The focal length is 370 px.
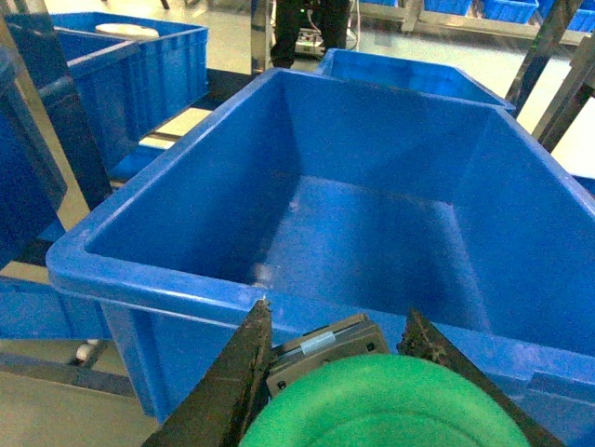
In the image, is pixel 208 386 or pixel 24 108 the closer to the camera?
pixel 208 386

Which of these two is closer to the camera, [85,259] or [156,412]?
[85,259]

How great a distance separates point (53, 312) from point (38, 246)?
0.374m

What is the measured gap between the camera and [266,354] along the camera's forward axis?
0.076 m

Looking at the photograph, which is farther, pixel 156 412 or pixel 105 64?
pixel 105 64

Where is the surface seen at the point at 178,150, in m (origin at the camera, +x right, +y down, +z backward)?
(-0.101, -0.064, -0.292)

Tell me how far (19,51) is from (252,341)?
0.272 metres

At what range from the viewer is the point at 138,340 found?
199mm

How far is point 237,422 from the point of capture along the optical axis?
0.208 feet

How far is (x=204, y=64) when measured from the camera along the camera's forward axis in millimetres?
945

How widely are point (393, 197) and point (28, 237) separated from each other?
0.514m

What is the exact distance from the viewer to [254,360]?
0.075 metres

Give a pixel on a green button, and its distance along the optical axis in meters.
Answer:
(386, 405), 0.061 meters

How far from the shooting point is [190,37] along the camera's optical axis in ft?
2.744

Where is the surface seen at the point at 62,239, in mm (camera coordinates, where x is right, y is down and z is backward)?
(-126, 5, -190)

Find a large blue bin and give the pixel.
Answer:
(186, 270)

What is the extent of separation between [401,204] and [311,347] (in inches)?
21.70

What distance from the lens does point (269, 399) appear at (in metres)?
0.077

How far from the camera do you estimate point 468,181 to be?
0.581m
